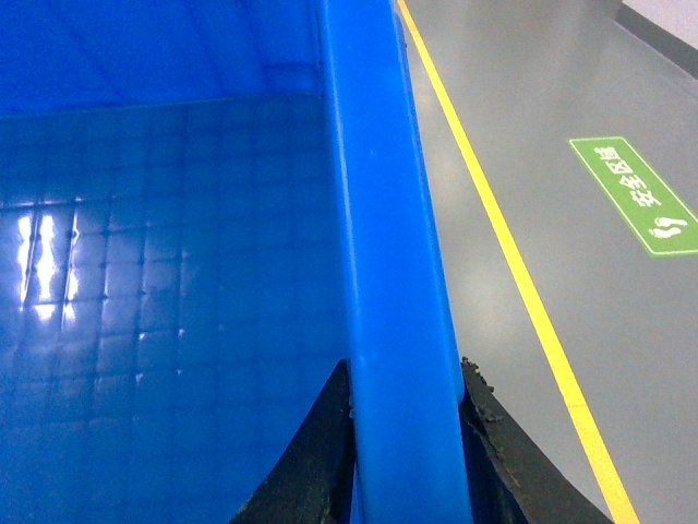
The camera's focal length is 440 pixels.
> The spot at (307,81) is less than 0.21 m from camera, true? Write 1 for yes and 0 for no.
0
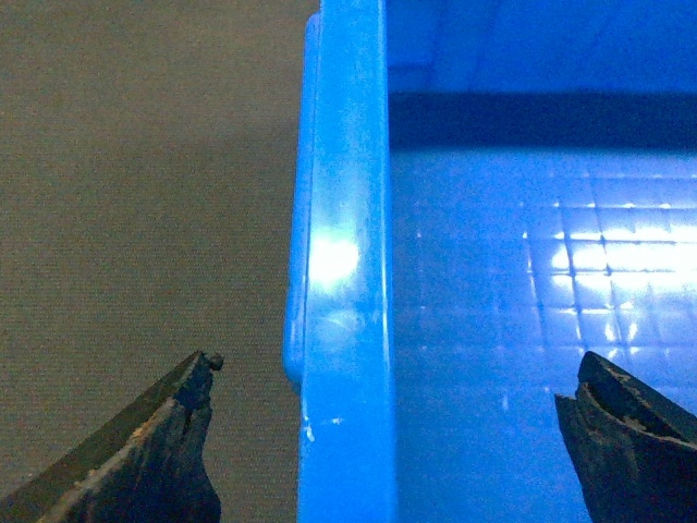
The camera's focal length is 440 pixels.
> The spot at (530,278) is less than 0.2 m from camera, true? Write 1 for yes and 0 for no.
0
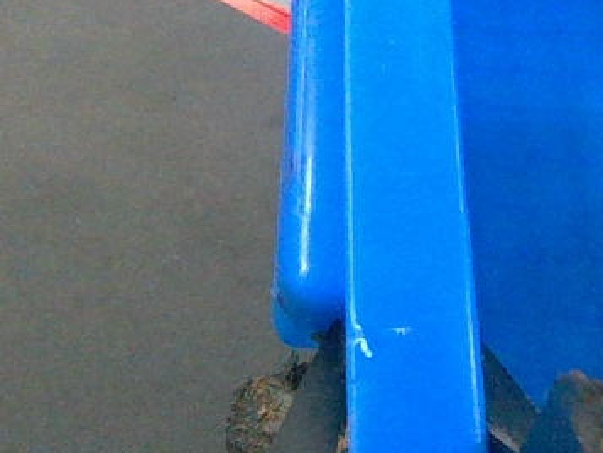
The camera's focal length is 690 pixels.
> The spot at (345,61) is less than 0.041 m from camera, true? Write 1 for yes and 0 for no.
0
